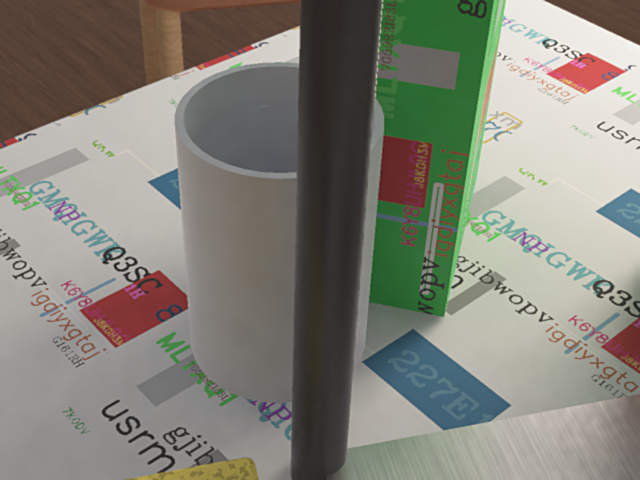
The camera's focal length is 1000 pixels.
Prompt: What's the length of the vector from the point at [193, 53] to the point at [456, 22] in centimeters? Roughly is fine.
Response: 166 cm.

Prompt: What's the spatial distance between the point at [237, 77] and the point at [482, 445] in centimeters? Roughly is fine.
Response: 16 cm.

Prompt: Find the distance between the point at [453, 164] and the point at [82, 200]. (in centimeters) Roughly is fine.
Response: 19 cm.

Prompt: Check which of the point at [297, 318] and the point at [482, 445] is farther from the camera.
Response: The point at [482, 445].

Prompt: distance from camera to the point at [193, 53] in centimeters? Roughly is fine.
Response: 195 cm.

Prompt: What's the distance from my viewpoint to the point at [453, 164] in centimeters? Roughly is fine.
Response: 37 cm.

Prompt: Judging by depth only, is the point at [82, 200] nearer to the viewer than the point at [456, 22]?
Response: No.

